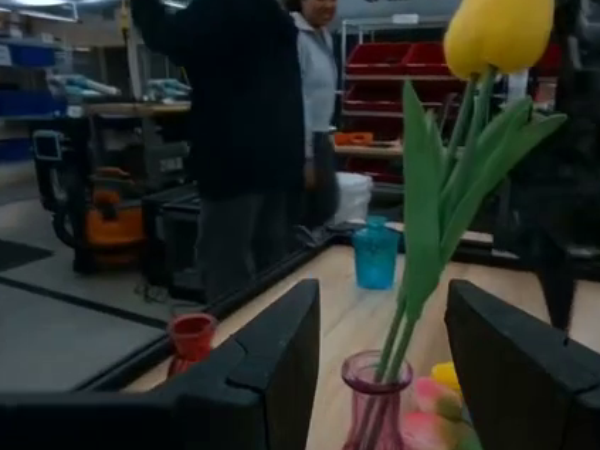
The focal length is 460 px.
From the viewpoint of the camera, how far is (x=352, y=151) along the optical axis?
9.980 ft

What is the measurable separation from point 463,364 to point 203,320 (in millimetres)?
276

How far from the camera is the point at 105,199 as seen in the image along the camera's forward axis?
113.38 inches

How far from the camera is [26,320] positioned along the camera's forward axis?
7.902 feet

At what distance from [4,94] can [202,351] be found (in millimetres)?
5699

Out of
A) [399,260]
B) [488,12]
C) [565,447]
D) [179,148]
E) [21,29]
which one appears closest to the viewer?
[565,447]

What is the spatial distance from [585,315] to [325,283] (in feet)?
1.152

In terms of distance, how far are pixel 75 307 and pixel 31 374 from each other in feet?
1.989

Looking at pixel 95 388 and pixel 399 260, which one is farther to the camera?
pixel 399 260

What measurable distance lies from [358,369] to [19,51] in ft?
19.913

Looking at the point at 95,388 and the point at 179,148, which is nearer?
the point at 95,388

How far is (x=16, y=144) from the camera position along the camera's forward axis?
4.909 m

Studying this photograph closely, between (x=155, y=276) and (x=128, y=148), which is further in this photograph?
(x=128, y=148)

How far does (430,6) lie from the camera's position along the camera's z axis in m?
4.539

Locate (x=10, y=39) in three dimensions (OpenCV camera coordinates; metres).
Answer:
(-3.018, -1.954, 5.125)

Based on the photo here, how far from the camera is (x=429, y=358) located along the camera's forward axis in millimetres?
476

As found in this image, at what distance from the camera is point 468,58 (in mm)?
186

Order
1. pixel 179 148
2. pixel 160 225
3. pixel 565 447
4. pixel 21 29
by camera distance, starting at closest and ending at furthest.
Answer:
1. pixel 565 447
2. pixel 160 225
3. pixel 179 148
4. pixel 21 29

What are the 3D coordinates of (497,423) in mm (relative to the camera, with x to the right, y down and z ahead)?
(34, 35, 77)

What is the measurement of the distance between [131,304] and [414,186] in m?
2.573

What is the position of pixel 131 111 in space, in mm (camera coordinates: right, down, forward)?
(-1239, -842, 3541)

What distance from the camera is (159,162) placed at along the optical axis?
361.4 centimetres

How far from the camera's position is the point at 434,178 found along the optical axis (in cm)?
19.7
